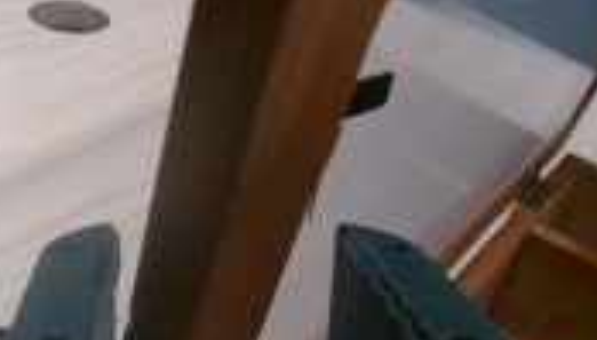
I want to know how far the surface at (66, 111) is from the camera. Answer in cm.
35.3 cm from the camera.
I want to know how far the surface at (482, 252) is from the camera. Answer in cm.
25.0 cm from the camera.
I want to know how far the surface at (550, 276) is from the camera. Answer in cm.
26.3 cm from the camera.
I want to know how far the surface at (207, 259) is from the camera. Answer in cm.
6.7 cm from the camera.
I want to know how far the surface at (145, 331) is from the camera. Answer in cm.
7.4 cm from the camera.
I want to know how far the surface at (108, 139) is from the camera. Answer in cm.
34.1 cm from the camera.
